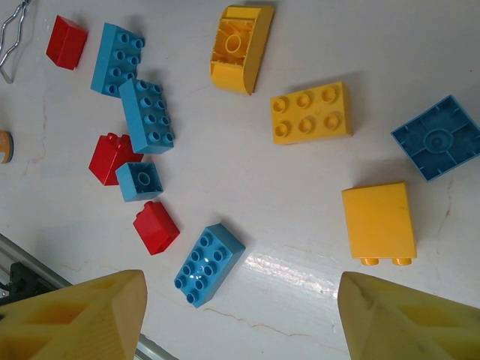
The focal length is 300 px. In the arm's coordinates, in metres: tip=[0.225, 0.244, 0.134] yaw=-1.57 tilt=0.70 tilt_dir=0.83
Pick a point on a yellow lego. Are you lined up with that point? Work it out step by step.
Yellow lego: pixel (379, 220)
Spot straight below the gripper: (336, 228)
Gap right in the picture ≈ 0.030 m
Gap up in the picture ≈ 0.011 m
Picture right, in the arm's axes = (cos(yaw), sin(yaw)) = (cos(-1.57), sin(-1.57)) = (0.001, -1.000)
Picture up, in the arm's axes = (-sin(yaw), cos(yaw)) = (1.000, 0.001)
Move = gap right · picture right + gap up · picture up = 0.030 · (0.001, -1.000) + 0.011 · (1.000, 0.001) = (0.011, -0.030) m
Target = tip + move = (0.225, 0.244) + (0.011, -0.030) = (0.236, 0.214) m
Distance to move = √(0.011² + (-0.030)²) = 0.032 m
Lined up (within 0.02 m)? 0.032 ≥ 0.02, so no
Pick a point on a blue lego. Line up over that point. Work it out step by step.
Blue lego: pixel (209, 264)
Spot straight below the gripper: (336, 228)
Gap right in the picture ≈ -0.091 m
Gap up in the picture ≈ -0.035 m
Picture right, in the arm's axes = (cos(yaw), sin(yaw)) = (cos(-1.57), sin(-1.57)) = (0.001, -1.000)
Picture up, in the arm's axes = (-sin(yaw), cos(yaw)) = (1.000, 0.001)
Move = gap right · picture right + gap up · picture up = -0.091 · (0.001, -1.000) + (-0.035) · (1.000, 0.001) = (-0.035, 0.091) m
Target = tip + move = (0.225, 0.244) + (-0.035, 0.091) = (0.190, 0.335) m
Distance to move = √((-0.035)² + 0.091²) = 0.097 m
Lined up already (within 0.02 m)? 0.097 ≥ 0.02, so no
